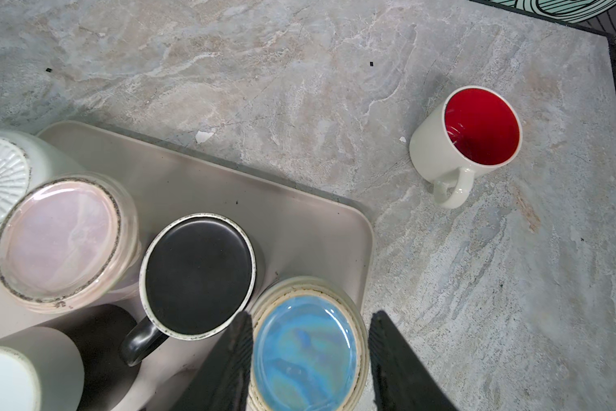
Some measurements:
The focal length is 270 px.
- In image coordinates where x increases rightward, what sign, positive or negative, does the horizontal displacement from the white mug at 467,139 to the black mug at 197,276 have?
- negative
- A person facing the same way as the camera: which side of the white mug at 467,139 is the black mug at 197,276 on for them, left or right?
- left
- If you convert top-origin pixel y to y-up coordinates using y' = height - y, which has the smaller y', the white mug at 467,139 or the black mug at 197,276?
- the black mug
